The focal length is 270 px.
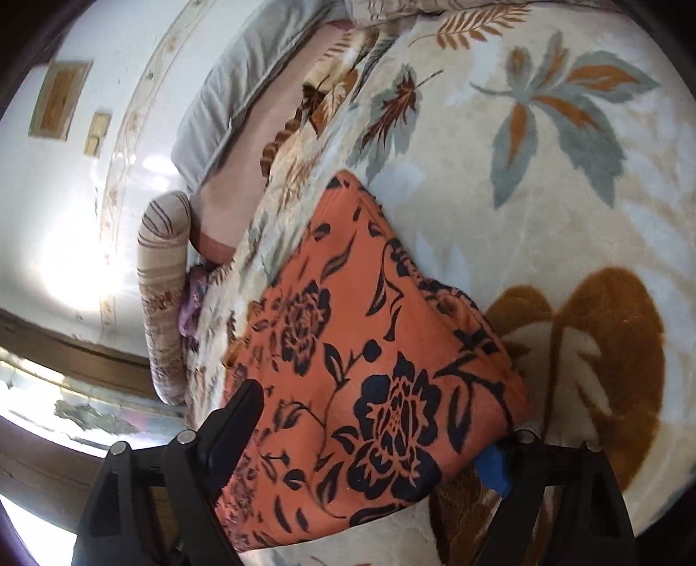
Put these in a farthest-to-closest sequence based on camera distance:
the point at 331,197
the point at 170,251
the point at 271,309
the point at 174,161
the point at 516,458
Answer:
the point at 170,251 → the point at 174,161 → the point at 271,309 → the point at 331,197 → the point at 516,458

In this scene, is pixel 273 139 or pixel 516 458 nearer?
pixel 516 458

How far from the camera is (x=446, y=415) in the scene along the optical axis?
8.8 cm

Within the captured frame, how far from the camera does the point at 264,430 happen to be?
0.212 meters

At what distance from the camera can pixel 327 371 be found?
0.165 m

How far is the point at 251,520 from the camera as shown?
0.191 m

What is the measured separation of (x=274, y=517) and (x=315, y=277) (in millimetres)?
204

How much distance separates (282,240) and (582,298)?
0.370 meters

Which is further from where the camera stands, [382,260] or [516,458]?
[382,260]

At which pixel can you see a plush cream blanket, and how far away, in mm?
(544, 227), 95 mm

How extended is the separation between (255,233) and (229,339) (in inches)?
8.80

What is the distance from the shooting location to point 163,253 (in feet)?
1.717

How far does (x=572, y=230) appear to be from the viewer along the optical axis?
0.273ft

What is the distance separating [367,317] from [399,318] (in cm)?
2.5

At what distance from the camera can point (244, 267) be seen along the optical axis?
52.8cm

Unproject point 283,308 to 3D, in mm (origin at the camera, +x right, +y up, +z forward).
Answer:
(-65, -3, 248)

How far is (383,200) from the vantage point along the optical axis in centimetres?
20.5

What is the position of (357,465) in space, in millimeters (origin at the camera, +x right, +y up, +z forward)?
(2, -82, 121)
